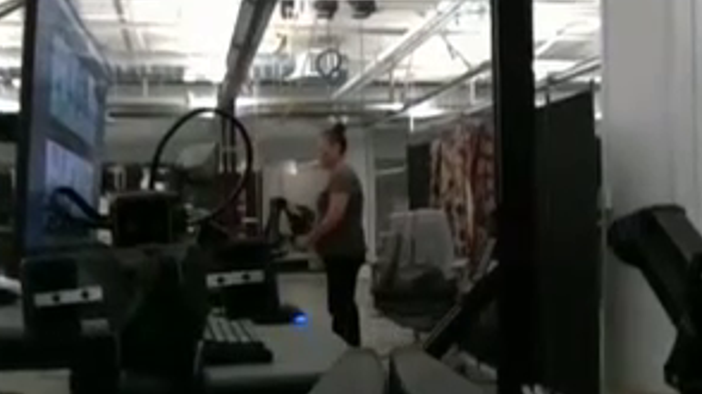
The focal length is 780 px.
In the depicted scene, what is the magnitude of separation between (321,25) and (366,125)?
784mm

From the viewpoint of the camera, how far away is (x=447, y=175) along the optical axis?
5.26 meters

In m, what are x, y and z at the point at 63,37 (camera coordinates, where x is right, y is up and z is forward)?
(-0.441, 0.244, 1.177)

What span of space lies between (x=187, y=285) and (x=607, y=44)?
441.9 centimetres

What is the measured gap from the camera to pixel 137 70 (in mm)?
5194

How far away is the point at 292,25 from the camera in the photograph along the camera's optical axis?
18.175 ft

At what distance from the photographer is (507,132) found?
31.46 inches

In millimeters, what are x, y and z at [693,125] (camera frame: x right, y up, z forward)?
(1818, 376, 4219)

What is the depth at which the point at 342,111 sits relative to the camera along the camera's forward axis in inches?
223.02

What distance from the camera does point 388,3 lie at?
5649 mm

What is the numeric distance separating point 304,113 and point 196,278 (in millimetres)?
5066

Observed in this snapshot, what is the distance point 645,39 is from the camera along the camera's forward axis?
4.38 metres

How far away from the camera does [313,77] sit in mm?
5589

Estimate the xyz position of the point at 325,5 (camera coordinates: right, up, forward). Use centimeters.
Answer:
(-18.6, 135.3, 559.5)

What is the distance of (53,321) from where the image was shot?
0.54 metres
